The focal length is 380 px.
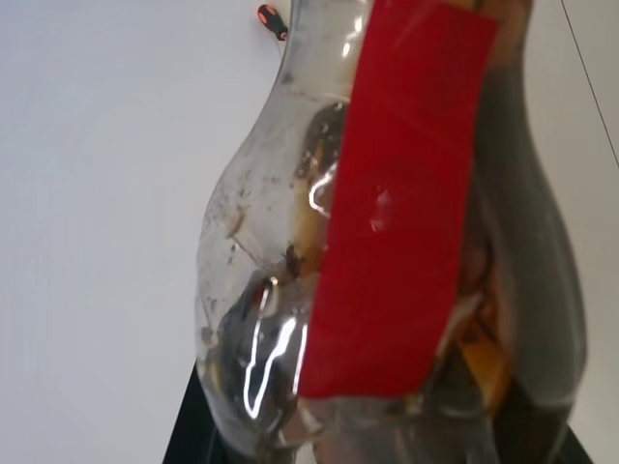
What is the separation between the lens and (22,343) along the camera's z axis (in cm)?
34.8

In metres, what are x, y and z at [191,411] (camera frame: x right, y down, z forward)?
(-0.020, 0.030, 0.063)

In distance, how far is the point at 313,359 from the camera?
74mm

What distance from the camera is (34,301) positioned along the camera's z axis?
1.154ft

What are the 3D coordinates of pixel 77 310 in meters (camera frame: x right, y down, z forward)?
(-0.214, 0.072, 0.345)

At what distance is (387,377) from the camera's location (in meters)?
0.07

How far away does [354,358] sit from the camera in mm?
79

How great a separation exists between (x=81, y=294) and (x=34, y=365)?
7.9cm

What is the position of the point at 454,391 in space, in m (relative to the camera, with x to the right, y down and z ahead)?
(0.023, 0.025, 0.059)

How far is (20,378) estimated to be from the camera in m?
0.34

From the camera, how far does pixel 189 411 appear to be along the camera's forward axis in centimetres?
6.3

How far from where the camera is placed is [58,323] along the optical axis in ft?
1.14

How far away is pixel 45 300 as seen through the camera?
0.35 metres
